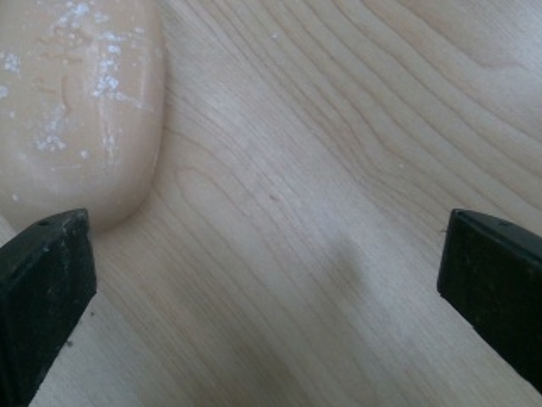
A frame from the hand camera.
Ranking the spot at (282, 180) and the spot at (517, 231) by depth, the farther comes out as the spot at (282, 180).
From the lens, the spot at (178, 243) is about 12.4 cm away.
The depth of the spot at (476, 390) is 12.9 cm.
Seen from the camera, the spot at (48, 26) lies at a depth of 10.4 cm.
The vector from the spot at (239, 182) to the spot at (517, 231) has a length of 8.1 cm.
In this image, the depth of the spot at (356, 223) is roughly 13.4 cm.
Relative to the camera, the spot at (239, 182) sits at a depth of 13.1 cm.
